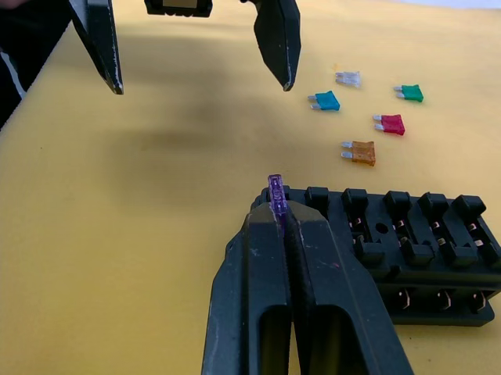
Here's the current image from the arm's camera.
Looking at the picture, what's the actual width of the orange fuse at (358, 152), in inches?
0.7 inches
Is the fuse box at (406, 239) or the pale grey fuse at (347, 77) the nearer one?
the fuse box
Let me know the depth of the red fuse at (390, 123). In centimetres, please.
18.7 centimetres
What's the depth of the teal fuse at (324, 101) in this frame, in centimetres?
19.6 centimetres
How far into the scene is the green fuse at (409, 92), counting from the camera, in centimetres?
21.0 centimetres
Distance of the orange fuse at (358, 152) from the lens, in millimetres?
168 millimetres
